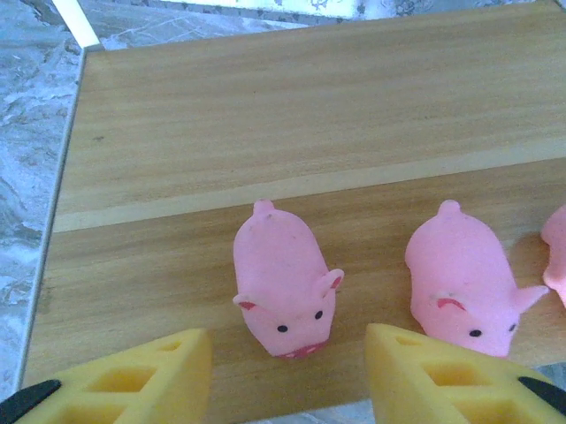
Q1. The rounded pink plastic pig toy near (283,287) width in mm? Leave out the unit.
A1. 30

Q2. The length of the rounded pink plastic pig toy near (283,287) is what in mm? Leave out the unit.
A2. 44

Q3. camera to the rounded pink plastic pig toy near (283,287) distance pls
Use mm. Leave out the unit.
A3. 98

